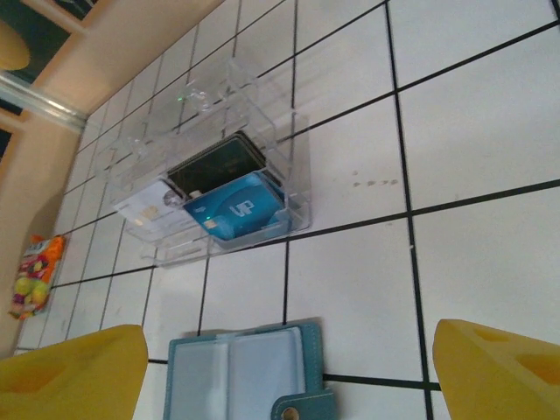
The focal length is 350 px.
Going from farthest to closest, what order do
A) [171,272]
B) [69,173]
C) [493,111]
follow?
[69,173]
[171,272]
[493,111]

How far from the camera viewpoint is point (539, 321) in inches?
6.41

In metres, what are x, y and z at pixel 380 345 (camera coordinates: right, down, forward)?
(0.060, 0.079, 0.207)

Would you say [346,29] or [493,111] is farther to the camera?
[346,29]

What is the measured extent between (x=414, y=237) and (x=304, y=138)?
137 mm

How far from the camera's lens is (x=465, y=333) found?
79 mm

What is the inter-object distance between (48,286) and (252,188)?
507mm

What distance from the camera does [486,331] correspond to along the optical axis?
0.264ft

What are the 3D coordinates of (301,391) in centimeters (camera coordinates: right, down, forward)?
(1.4, 11.4, 22.1)

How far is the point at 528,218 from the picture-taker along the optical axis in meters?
0.179

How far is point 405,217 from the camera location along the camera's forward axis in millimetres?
223

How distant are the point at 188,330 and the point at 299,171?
18.2cm

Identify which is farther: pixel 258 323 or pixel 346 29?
pixel 346 29

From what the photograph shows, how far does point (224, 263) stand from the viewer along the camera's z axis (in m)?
0.322

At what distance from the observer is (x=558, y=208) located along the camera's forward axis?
6.77 inches

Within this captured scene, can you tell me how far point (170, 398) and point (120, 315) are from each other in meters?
0.157

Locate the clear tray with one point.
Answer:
[219,96]

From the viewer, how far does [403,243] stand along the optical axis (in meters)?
0.218

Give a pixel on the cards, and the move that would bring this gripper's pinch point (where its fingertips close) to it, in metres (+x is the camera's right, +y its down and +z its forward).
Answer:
[236, 213], offset (-0.037, -0.035, 0.189)
